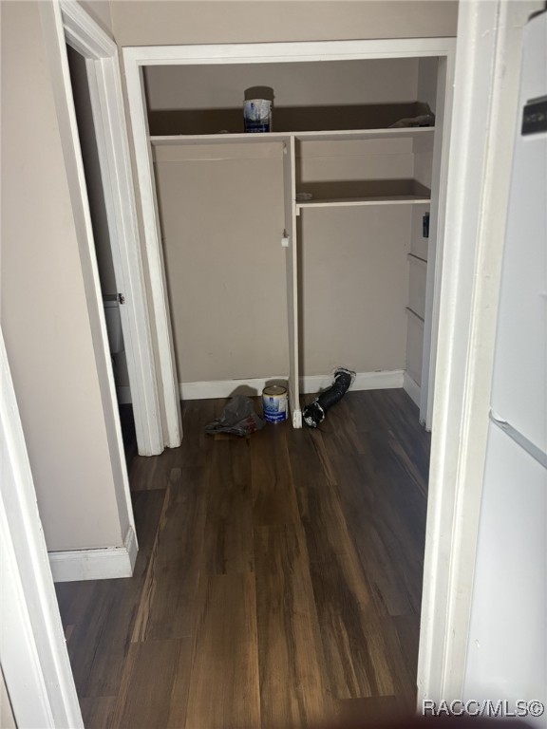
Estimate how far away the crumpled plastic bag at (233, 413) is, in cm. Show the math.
Opposite edges: (208, 425), (264, 425)
Physical span ≈ 34.1 cm
Span in pixels = 264 − 208 = 56 px
Focal length ≈ 530 px
Distance from the camera = focal length × physical span / span in pixels = 530 × 34.1 / 56 = 322.7 cm
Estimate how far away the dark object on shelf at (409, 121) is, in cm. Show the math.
Opposite edges: (389, 126), (434, 123)
Physical span ≈ 24.5 cm
Span in pixels = √((434 − 389)² + (126 − 123)²) = 45 px
Distance from the camera = focal length × physical span / span in pixels = 530 × 24.5 / 45 = 288.6 cm
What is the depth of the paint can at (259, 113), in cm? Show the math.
Opposite edges: (257, 98), (257, 133)
Physical span ≈ 18.1 cm
Span in pixels = 133 − 98 = 35 px
Distance from the camera = focal length × physical span / span in pixels = 530 × 18.1 / 35 = 274.1 cm
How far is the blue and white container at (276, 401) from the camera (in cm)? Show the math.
Opposite edges: (275, 384), (275, 423)
Physical span ≈ 24.1 cm
Span in pixels = 423 − 384 = 39 px
Distance from the camera = focal length × physical span / span in pixels = 530 × 24.1 / 39 = 327.5 cm
